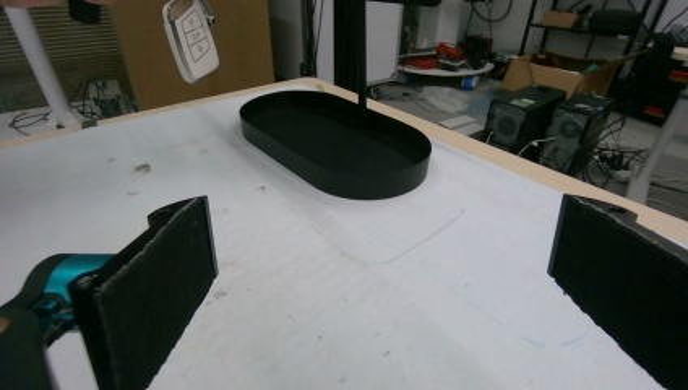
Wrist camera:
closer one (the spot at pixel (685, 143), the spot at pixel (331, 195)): spot at pixel (331, 195)
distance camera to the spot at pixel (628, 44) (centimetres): 226.4
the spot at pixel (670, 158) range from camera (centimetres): 188.2
